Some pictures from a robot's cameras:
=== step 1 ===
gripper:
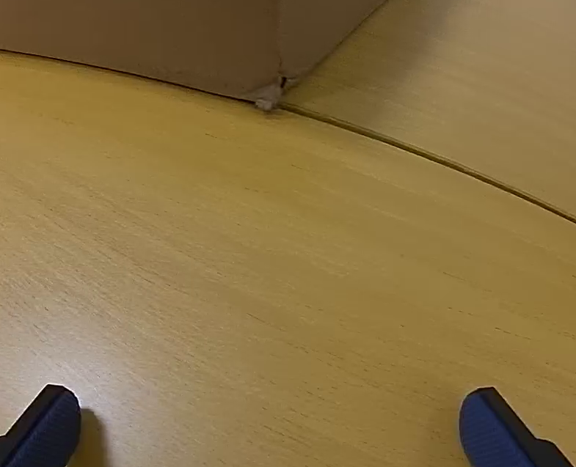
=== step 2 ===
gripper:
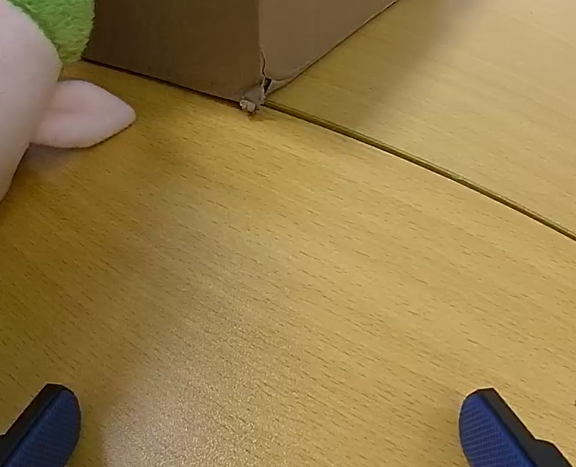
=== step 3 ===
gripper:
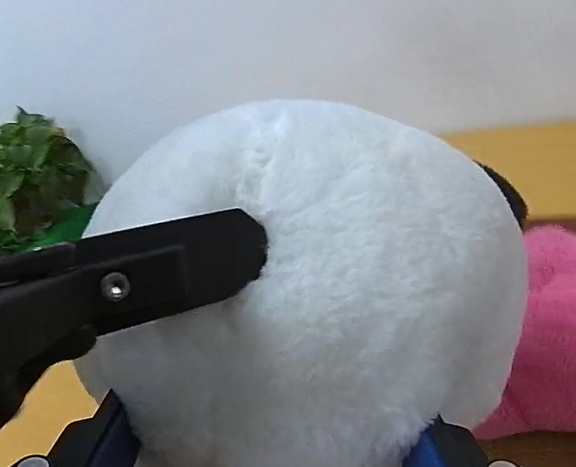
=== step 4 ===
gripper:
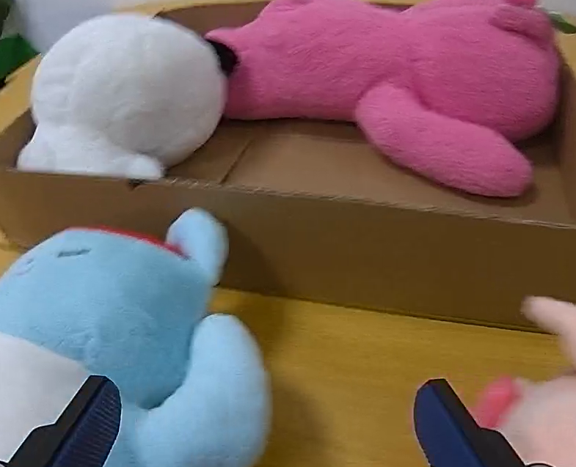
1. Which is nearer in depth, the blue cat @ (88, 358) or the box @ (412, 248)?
Looks like the blue cat.
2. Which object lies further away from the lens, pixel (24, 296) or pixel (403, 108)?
Pixel (403, 108) lies farther out.
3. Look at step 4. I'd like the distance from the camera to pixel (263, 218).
221 mm, roughly.
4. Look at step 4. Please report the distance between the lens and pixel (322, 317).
Depth: 256 mm.
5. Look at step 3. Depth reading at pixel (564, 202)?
Depth: 497 mm.
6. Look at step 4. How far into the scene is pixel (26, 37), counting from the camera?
About 1074 mm.
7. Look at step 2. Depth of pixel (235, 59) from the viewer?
The camera is 178 mm from pixel (235, 59).
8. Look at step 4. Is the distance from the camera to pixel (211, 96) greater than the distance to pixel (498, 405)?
Yep
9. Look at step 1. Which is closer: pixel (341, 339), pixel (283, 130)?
Pixel (341, 339), by the look of it.
